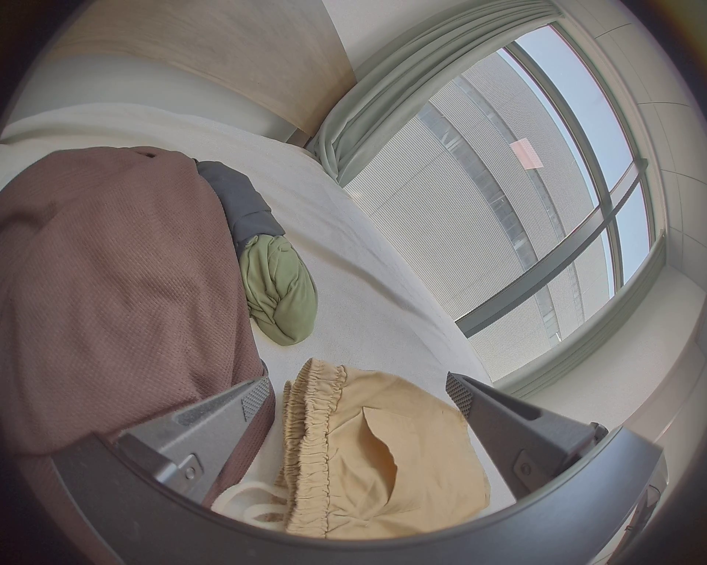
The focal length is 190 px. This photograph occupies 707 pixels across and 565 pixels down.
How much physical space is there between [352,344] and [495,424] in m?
0.238

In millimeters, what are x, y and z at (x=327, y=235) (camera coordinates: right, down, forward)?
(-61, -110, 433)

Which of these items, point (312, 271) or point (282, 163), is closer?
point (312, 271)

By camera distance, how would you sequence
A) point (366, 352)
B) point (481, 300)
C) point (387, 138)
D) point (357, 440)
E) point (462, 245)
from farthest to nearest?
point (481, 300) > point (462, 245) > point (387, 138) > point (366, 352) > point (357, 440)

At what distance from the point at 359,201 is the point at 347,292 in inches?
37.08

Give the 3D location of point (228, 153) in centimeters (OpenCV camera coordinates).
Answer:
(-26.2, -27.2, 30.6)

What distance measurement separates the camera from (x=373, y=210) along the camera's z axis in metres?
1.146

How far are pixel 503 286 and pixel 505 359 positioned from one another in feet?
2.133

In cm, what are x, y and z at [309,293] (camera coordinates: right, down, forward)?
(-5.1, 1.2, 21.7)

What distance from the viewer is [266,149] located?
474 mm

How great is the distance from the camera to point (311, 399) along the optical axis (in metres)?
0.122

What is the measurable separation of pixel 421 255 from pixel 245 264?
1193mm

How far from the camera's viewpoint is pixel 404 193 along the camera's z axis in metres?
1.065

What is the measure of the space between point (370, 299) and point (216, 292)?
1.012ft

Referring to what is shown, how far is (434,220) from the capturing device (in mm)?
1099

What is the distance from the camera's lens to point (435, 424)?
0.908 ft

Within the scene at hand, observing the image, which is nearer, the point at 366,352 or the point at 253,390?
the point at 253,390

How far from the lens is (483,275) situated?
118.5 cm

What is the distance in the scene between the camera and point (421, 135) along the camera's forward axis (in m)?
0.897

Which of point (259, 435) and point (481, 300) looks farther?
point (481, 300)

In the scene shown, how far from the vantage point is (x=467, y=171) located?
914 millimetres

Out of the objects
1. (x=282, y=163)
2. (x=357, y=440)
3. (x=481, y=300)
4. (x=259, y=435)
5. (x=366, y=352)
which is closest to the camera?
(x=259, y=435)

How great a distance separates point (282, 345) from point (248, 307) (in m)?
0.053
